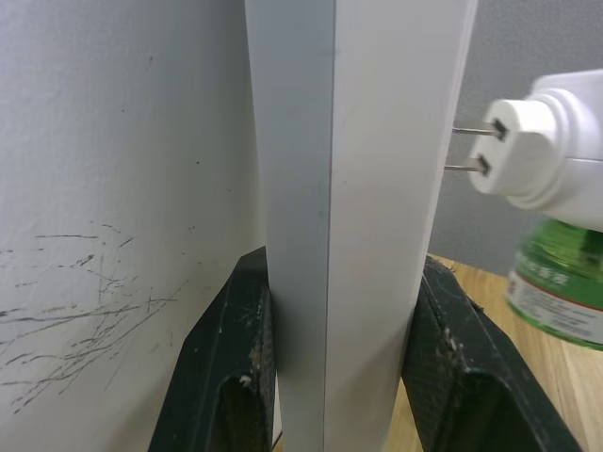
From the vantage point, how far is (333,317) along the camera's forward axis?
66 millimetres

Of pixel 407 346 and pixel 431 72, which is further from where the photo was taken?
pixel 407 346

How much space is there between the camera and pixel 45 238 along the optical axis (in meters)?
0.070

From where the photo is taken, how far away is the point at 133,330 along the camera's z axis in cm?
9.5

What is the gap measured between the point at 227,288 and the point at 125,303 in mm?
34

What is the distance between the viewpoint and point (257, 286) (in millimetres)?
72

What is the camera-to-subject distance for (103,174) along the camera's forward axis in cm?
7.7

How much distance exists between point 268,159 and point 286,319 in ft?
0.103

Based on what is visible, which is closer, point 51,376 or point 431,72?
point 431,72

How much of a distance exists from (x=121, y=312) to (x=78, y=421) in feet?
0.089

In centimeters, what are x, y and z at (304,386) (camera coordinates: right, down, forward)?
(0.1, 3.5, 7.9)

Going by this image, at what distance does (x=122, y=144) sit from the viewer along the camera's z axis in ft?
0.260

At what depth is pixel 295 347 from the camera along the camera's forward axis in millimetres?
74

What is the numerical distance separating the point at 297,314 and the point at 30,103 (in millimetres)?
60

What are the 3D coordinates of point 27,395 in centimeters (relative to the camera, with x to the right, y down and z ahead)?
(-5.5, 3.5, 7.5)

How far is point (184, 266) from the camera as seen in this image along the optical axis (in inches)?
4.07

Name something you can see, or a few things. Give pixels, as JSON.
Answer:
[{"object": "green liquid bottle", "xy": [556, 287]}]
